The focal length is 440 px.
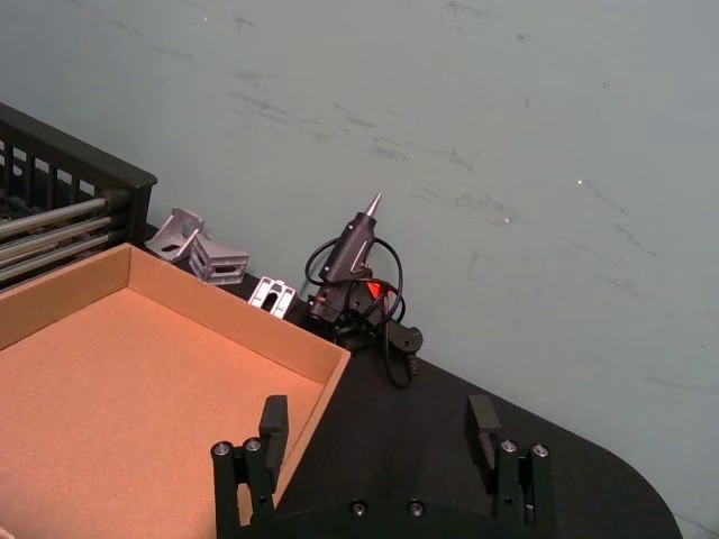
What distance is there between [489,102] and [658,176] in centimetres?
14.6

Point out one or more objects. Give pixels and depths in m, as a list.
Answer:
- brown box (226,309): 0.353 m

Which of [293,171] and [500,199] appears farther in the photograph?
[293,171]

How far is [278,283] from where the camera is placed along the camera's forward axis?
0.408m

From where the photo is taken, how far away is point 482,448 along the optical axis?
0.158 metres

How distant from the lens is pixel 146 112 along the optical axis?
437 millimetres

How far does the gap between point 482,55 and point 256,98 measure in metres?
0.200

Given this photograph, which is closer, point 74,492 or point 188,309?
point 74,492

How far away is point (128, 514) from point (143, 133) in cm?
36.4

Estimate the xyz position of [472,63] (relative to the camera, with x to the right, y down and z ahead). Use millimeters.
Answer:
(88, -170, 351)

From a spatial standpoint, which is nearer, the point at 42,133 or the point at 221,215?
the point at 42,133

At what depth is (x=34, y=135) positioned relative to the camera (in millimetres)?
350

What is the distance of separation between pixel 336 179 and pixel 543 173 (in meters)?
0.180

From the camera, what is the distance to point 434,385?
40.5 centimetres

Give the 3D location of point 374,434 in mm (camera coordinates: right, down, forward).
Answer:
(9, 117, 328)

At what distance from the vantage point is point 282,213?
0.435 m

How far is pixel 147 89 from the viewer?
16.83 inches

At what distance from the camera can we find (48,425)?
24.4 cm
